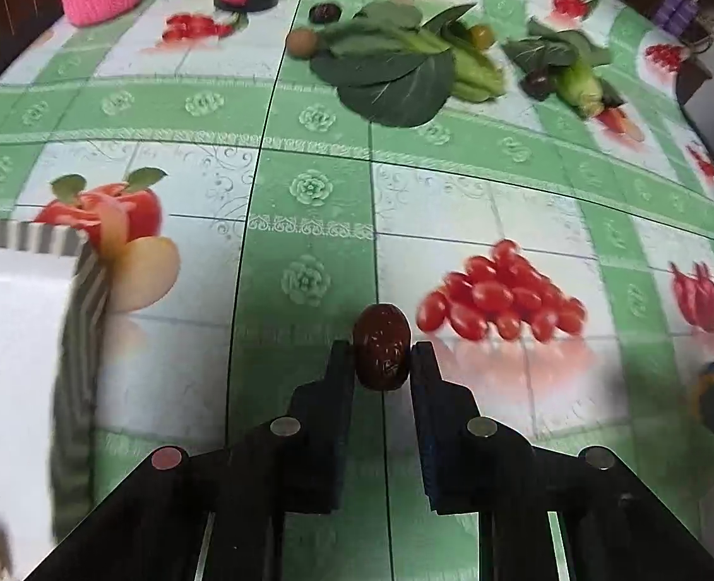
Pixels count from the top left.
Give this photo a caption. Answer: A black gripper holds a small dark red fruit over a green and white tablecloth printed with fruit and vegetables.
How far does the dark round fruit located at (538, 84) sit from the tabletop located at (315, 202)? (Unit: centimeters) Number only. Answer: 22.1
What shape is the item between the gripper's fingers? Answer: Oval
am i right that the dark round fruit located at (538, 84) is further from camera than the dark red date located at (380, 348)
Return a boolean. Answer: True
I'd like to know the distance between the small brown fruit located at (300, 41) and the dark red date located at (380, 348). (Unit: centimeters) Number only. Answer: 20.7
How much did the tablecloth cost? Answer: Can't tell from the photo
